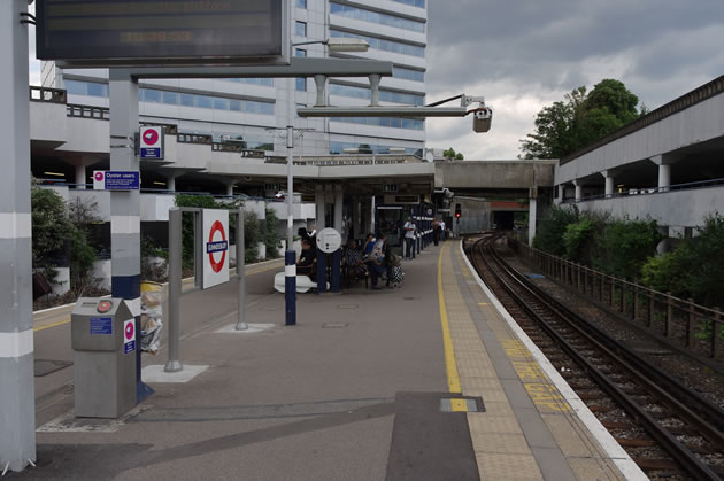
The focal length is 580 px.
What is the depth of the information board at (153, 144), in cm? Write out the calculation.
Edge pixels: (152, 126), (152, 159)
True size ≈ 36.7 cm
Size in the image = 159 - 126 = 33 px
Distance from the camera = focal length · true size / size in the image = 580 · 36.7 / 33 = 645.0 cm
